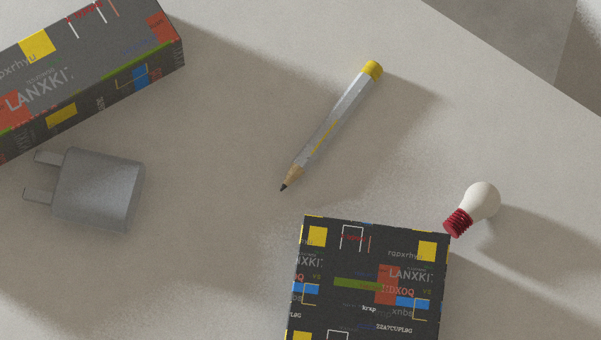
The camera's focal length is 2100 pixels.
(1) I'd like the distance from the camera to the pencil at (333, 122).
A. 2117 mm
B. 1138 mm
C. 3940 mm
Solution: B. 1138 mm
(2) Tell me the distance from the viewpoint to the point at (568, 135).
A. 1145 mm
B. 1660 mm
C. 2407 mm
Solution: A. 1145 mm
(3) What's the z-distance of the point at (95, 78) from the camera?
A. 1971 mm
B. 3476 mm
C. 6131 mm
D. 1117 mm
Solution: D. 1117 mm
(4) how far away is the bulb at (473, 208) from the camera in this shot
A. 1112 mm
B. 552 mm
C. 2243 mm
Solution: A. 1112 mm
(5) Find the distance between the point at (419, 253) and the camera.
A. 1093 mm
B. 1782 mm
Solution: A. 1093 mm
